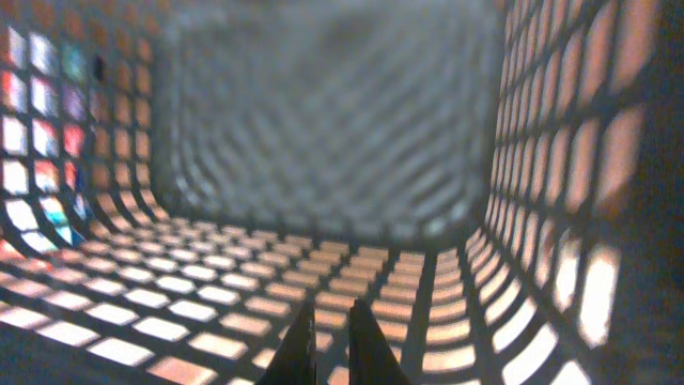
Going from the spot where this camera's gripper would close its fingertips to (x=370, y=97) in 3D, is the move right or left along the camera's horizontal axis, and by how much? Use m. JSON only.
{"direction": "right", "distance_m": 0.030}

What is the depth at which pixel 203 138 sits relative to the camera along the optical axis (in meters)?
0.395

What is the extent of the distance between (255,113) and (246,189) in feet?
0.272

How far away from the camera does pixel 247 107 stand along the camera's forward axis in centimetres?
37.4

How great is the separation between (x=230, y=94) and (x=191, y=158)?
8.8cm

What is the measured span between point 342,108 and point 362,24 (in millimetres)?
81

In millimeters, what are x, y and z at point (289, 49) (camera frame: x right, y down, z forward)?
(-51, -145, 355)

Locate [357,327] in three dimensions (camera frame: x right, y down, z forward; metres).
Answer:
(0.004, 0.030, 0.077)

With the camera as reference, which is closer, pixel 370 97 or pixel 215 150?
pixel 370 97

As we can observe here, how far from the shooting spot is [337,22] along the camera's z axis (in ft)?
1.105

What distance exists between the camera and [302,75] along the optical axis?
1.154ft

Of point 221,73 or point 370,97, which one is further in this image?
point 221,73

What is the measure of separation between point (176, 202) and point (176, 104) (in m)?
0.114

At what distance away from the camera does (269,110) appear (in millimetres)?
366

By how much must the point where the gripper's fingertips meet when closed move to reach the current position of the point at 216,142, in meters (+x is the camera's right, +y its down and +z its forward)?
(-0.138, -0.089, 0.295)

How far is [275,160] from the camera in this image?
36.8 cm

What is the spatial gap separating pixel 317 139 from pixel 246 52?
0.410 ft

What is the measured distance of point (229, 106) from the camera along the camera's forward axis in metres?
0.381

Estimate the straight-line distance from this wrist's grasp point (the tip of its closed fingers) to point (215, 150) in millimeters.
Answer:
337

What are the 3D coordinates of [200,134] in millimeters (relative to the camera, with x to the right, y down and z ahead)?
(-158, -65, 395)

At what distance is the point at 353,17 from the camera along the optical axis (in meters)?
0.332

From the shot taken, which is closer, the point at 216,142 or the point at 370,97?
the point at 370,97

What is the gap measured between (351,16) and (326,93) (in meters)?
0.076

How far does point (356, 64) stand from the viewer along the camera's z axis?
0.334 m
